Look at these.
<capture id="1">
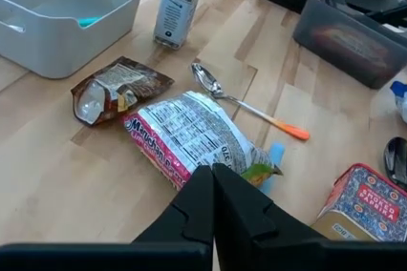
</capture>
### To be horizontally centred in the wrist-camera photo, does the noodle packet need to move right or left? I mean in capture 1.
right

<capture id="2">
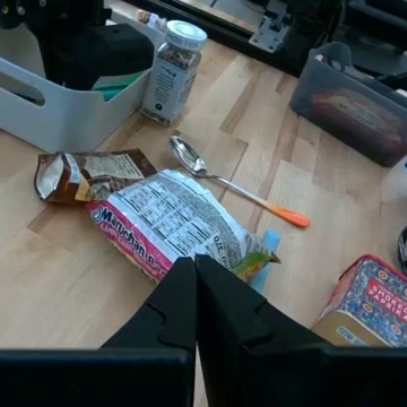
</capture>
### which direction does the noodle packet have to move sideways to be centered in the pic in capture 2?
right

